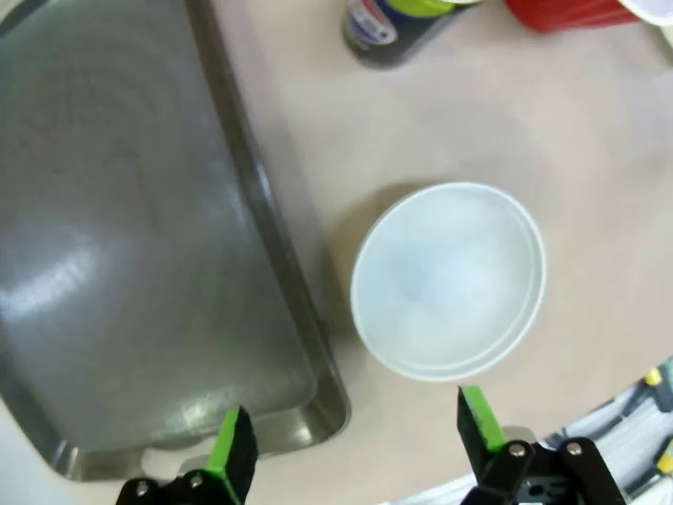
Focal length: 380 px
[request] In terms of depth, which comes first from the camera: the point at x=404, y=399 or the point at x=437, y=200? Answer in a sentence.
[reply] Of the point at x=404, y=399 and the point at x=437, y=200, the camera is closer to the point at x=437, y=200.
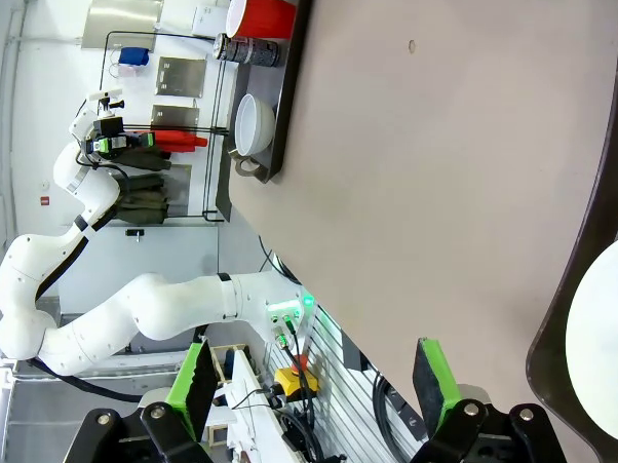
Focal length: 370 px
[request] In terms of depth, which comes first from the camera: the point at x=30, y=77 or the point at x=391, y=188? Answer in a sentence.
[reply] Of the point at x=30, y=77 and the point at x=391, y=188, the camera is closer to the point at x=391, y=188.
